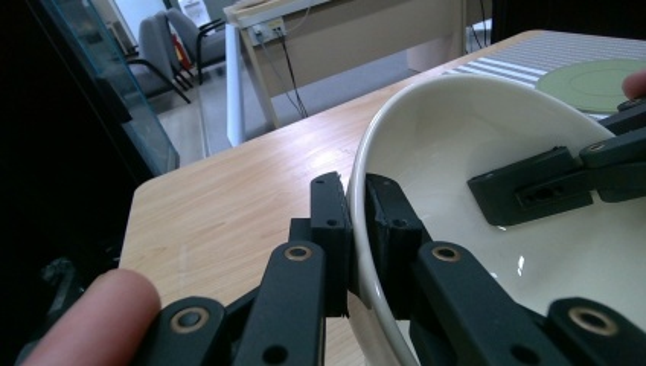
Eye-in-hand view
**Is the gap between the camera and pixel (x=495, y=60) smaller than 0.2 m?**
No.

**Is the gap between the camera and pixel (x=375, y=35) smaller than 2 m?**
Yes.

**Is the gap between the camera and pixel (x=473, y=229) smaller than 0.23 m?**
Yes.

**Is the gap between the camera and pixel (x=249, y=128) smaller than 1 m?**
No.

